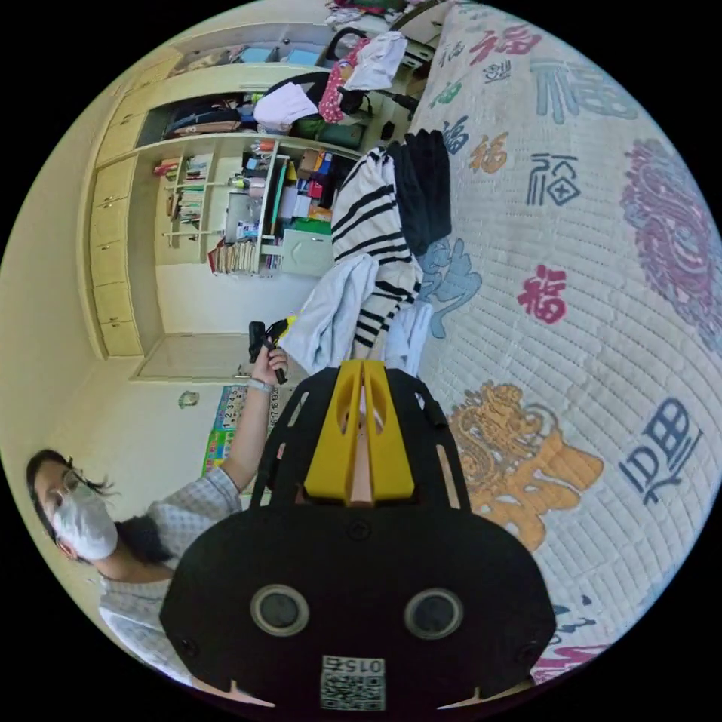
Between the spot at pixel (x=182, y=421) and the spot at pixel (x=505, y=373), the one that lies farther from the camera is the spot at pixel (x=182, y=421).
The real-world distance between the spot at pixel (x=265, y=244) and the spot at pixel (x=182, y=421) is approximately 142.5 centimetres.
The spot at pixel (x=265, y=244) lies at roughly 142.7 centimetres from the camera.
